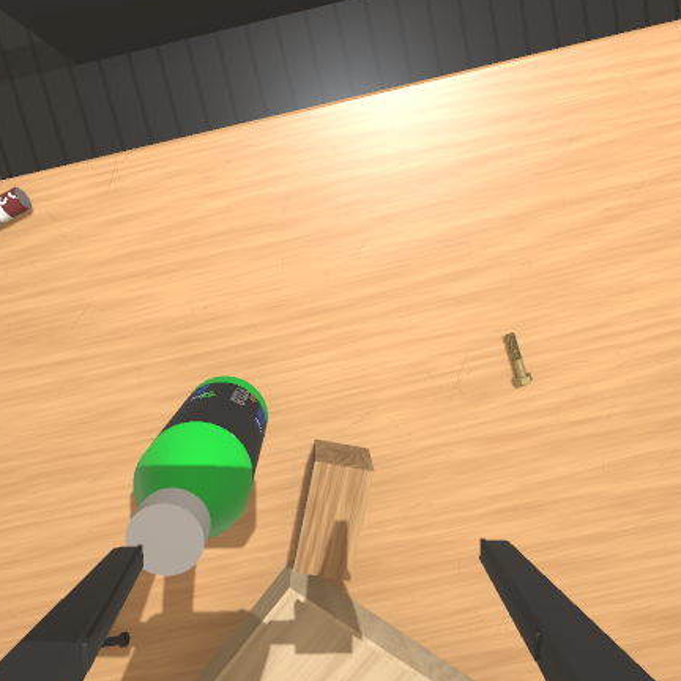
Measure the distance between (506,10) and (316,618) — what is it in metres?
1.10

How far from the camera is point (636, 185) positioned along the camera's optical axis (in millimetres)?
338

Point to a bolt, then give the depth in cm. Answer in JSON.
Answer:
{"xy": [517, 361], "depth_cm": 34.7}

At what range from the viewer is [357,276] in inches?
13.40

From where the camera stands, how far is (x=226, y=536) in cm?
36.9

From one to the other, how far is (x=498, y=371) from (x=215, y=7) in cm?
87.8

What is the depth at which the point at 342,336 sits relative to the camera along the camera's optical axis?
0.35m

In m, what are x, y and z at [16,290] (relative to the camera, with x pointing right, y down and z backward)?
(-0.199, -0.030, -0.333)

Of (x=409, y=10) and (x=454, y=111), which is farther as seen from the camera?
(x=409, y=10)

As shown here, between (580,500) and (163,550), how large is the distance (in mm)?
282

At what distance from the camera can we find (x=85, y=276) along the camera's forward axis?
33.3cm

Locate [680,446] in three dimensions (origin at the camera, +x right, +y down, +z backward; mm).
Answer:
(222, 70, -371)

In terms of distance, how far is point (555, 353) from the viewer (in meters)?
0.35

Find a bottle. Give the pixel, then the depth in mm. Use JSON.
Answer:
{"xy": [197, 473], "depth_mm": 231}

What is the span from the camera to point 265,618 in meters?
0.35

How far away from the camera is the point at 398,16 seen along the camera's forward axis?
40.96 inches

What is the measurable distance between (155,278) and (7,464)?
0.16 metres

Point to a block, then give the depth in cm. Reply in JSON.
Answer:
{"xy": [333, 509], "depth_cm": 33.0}
